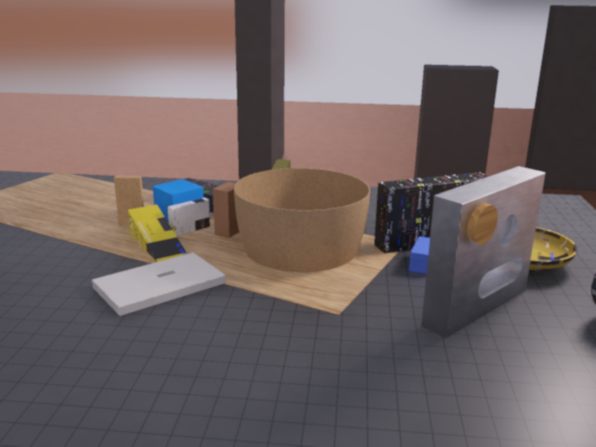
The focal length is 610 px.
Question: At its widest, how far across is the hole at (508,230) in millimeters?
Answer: 36 millimetres.

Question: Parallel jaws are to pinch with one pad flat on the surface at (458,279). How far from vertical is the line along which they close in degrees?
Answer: 90 degrees.

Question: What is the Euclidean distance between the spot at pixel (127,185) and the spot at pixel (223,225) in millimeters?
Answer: 151 millimetres.

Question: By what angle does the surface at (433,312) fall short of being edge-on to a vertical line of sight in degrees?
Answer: 0 degrees.

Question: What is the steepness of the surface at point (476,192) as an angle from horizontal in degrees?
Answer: 0 degrees.

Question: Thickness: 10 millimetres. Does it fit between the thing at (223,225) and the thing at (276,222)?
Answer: Yes.

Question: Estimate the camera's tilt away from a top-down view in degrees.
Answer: 69 degrees.

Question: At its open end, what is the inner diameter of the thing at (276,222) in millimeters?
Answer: 174 millimetres.

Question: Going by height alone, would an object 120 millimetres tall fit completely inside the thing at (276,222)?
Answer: No.

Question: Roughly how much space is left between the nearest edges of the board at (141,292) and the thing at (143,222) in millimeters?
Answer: 4 millimetres.

